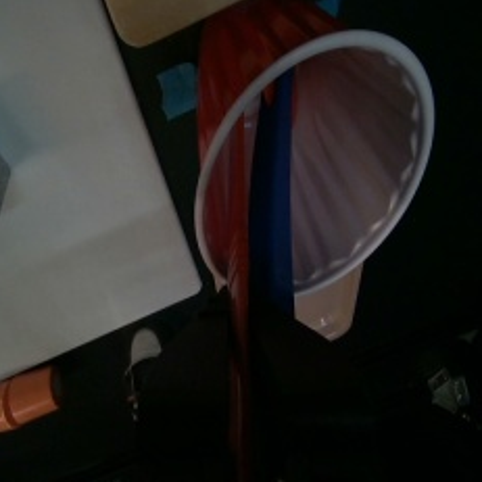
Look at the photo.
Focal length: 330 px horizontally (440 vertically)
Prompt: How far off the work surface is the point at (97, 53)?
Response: 0 mm

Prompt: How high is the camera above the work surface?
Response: 210 mm

